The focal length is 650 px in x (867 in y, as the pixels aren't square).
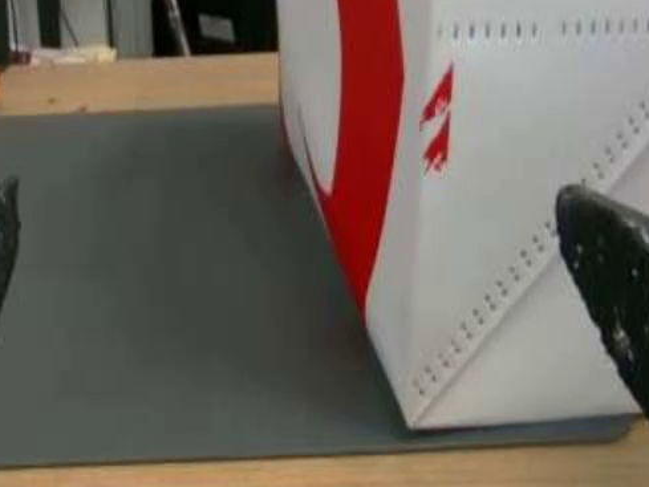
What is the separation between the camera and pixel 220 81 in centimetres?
69.0

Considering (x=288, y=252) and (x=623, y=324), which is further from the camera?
(x=288, y=252)

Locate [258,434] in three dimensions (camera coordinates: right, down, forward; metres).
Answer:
(-0.023, 0.047, 0.215)

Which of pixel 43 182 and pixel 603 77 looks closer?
pixel 603 77

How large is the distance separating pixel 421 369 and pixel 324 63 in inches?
4.18

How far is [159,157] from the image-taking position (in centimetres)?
45.7

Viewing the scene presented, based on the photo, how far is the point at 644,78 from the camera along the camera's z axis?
7.67 inches

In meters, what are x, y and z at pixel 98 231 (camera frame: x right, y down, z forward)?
(-0.127, -0.005, 0.348)

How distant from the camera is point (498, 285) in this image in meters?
0.204

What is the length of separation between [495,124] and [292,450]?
0.097 m

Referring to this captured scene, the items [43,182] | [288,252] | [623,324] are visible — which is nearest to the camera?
[623,324]

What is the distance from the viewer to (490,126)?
0.189m

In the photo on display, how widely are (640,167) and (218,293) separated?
17.0 cm

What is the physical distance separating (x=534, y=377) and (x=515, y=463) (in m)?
0.021

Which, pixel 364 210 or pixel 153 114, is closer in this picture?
pixel 364 210

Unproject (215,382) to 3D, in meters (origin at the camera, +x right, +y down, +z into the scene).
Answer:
(-0.041, 0.038, 0.237)

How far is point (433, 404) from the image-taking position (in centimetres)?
21.1

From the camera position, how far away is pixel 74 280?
301 mm

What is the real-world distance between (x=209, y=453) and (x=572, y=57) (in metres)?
0.140

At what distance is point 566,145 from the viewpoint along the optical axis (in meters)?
0.195

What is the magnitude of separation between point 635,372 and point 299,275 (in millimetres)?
207

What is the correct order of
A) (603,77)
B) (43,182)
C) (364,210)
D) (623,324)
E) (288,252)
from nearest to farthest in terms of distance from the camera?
1. (623,324)
2. (603,77)
3. (364,210)
4. (288,252)
5. (43,182)

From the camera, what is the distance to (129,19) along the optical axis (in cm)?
207.7
